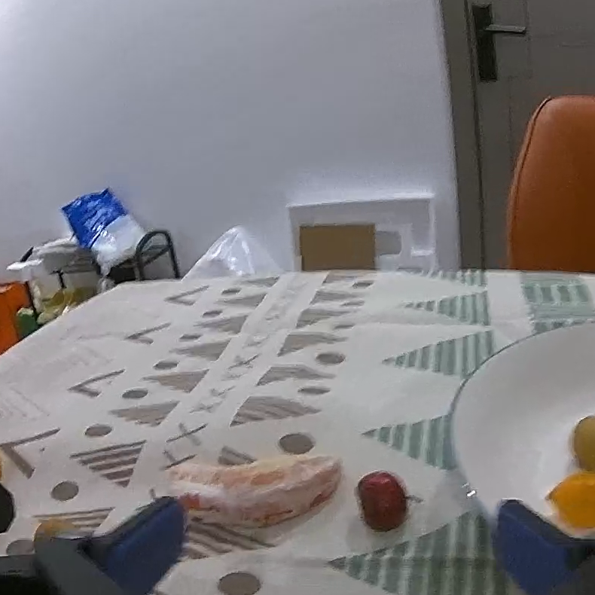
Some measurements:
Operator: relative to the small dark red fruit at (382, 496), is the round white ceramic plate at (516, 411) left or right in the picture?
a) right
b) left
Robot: a
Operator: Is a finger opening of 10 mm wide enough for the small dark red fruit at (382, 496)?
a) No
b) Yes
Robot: a
